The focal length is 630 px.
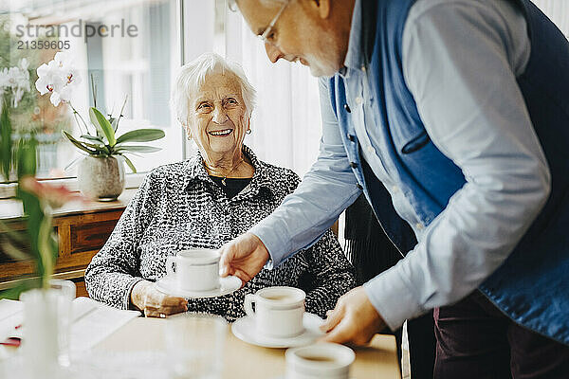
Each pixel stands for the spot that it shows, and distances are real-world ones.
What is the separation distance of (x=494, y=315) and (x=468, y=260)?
15.0 inches

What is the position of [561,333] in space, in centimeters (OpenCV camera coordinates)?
(48, 25, 108)

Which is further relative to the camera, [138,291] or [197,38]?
[197,38]

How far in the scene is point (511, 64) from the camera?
3.30 feet

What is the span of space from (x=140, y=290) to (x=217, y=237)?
0.28 metres

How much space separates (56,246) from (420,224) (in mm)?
646

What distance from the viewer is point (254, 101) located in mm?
2119

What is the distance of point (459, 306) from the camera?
1366 mm

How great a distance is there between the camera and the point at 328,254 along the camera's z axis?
1850 millimetres

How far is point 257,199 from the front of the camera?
1.93m

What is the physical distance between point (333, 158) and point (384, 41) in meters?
0.47

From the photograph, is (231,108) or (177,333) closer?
(177,333)

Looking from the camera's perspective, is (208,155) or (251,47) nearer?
(208,155)

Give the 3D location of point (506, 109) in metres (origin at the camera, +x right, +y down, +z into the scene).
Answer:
(0.32, -0.11, 0.90)

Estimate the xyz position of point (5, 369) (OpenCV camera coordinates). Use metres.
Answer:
(-0.43, 0.28, 0.97)

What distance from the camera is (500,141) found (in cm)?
89

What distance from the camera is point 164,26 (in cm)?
290

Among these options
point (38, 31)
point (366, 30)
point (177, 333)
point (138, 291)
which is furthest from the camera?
point (38, 31)

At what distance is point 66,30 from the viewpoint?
260cm

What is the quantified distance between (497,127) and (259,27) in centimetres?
45

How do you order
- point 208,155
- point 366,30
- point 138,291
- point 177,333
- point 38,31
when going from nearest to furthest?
1. point 177,333
2. point 366,30
3. point 138,291
4. point 208,155
5. point 38,31

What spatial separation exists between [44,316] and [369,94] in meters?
0.66

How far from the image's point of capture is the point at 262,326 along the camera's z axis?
3.84 ft
